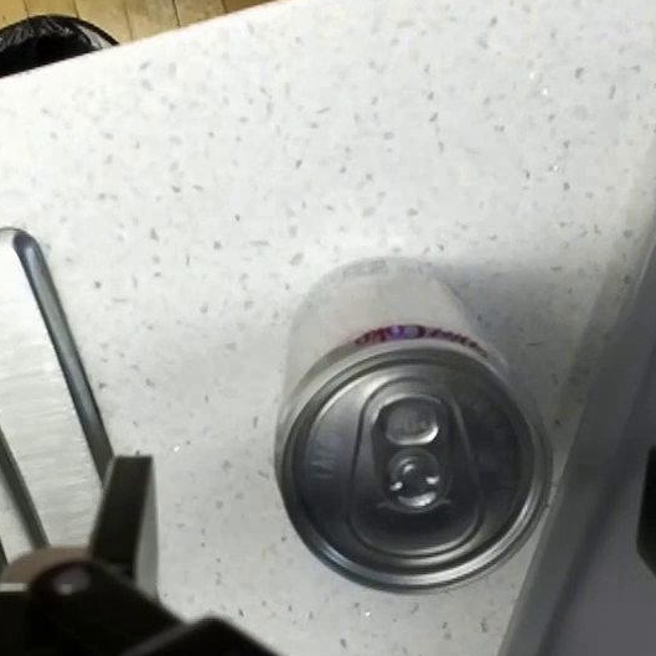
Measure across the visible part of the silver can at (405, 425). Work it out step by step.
Real span ≈ 5.2 cm
Endpoints: (286, 506), (502, 360)
Span in the image = √((502 − 286)² + (506 − 360)²) = 261 px
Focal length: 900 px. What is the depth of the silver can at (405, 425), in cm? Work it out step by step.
Depth = focal length × real span / span in the image = 900 × 5.2 / 261 = 17.9 cm
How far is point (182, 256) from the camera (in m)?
0.280
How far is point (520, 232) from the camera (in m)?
0.269
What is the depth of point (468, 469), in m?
0.180
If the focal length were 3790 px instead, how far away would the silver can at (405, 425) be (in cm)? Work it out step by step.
Depth = focal length × real span / span in the image = 3790 × 5.2 / 261 = 75.5 cm
